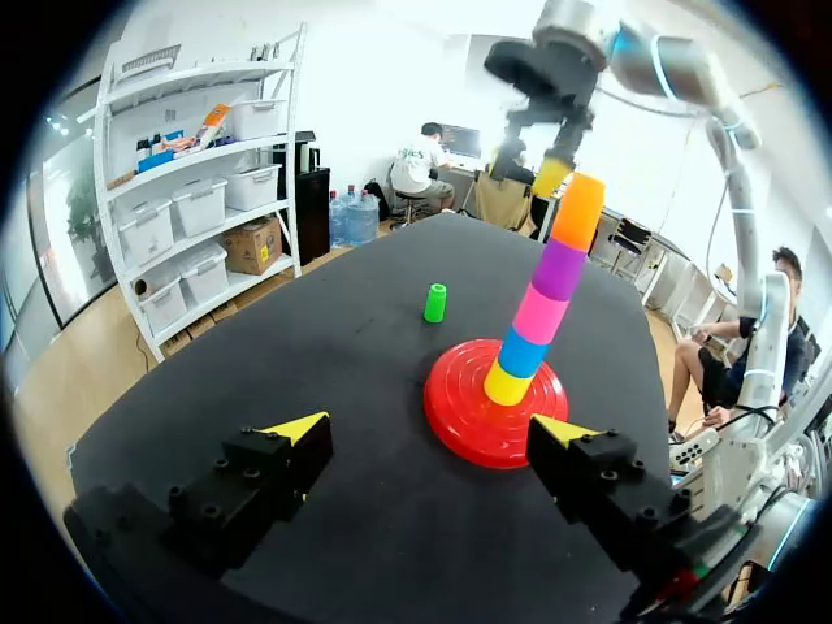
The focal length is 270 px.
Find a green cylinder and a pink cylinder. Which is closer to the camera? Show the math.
Green cylinder: pixel (437, 293), depth ≈ 38.4 cm
Pink cylinder: pixel (538, 317), depth ≈ 21.4 cm
Depths: 21.4 < 38.4
Closer to the camera: pink cylinder
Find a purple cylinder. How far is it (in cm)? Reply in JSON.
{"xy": [559, 272], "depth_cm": 18.8}
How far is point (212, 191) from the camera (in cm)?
88.1
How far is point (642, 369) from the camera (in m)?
0.383
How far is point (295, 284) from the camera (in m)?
0.438
